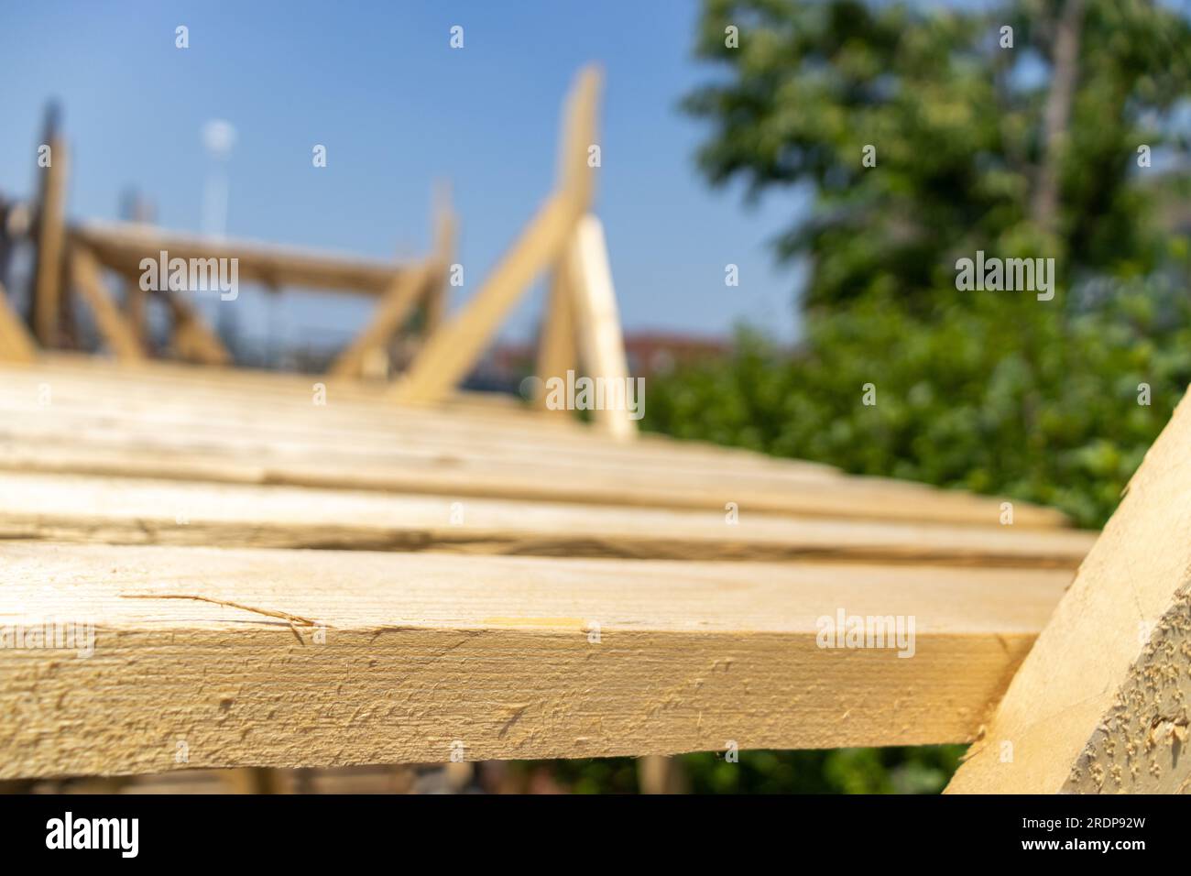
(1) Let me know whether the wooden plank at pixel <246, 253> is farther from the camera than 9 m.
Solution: No.
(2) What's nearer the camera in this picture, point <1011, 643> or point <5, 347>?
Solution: point <1011, 643>
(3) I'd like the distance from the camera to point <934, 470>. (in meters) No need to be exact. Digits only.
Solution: 2.6
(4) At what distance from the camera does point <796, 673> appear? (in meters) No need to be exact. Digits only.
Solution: 1.4
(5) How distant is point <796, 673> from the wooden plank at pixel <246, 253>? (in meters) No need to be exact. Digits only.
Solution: 3.8
